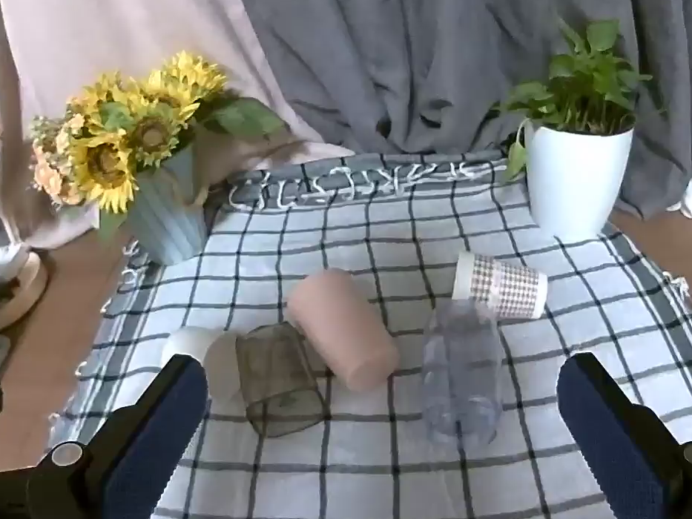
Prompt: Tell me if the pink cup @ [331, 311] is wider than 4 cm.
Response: yes

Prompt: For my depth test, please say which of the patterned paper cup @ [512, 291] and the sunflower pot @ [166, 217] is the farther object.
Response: sunflower pot

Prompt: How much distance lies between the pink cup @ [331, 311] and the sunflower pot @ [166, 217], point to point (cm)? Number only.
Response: 29.6

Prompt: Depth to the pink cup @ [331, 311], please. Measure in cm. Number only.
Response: 41.9

